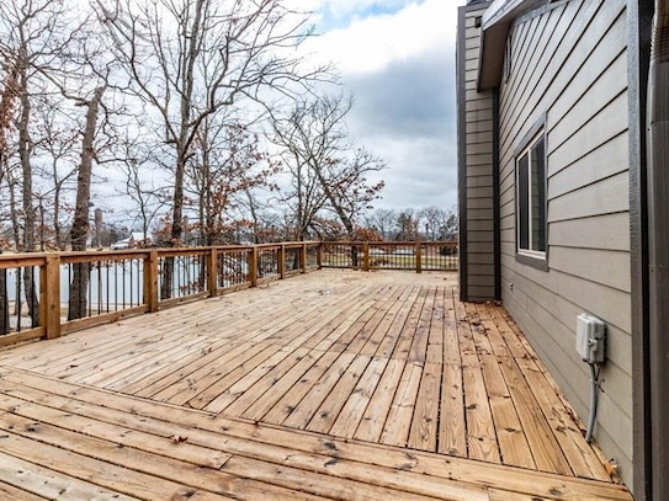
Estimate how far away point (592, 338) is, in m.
1.72
